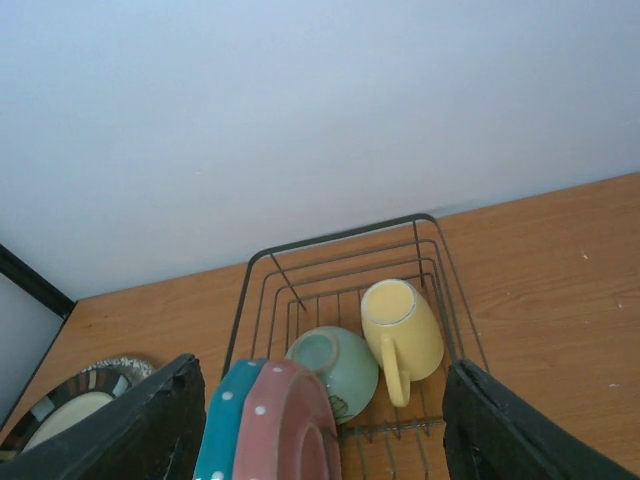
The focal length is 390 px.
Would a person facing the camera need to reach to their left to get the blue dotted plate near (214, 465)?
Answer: No
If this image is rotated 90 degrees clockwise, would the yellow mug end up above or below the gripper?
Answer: Below
